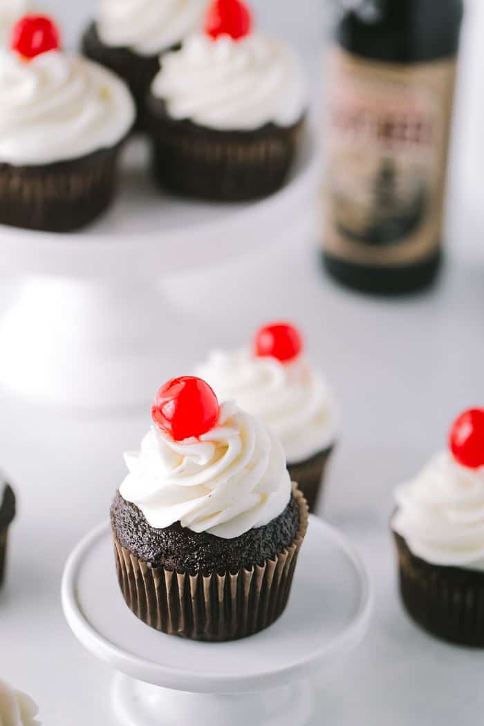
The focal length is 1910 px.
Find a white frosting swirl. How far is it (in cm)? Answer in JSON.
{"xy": [211, 478], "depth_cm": 66.6}
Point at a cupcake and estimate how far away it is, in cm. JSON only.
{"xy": [207, 520], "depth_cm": 66.5}
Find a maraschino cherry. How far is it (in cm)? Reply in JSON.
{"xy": [185, 408], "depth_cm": 66.0}
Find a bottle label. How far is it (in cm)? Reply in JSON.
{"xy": [386, 159], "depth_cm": 99.8}
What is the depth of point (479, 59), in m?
1.167
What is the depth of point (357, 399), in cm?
93.6
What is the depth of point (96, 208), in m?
0.860
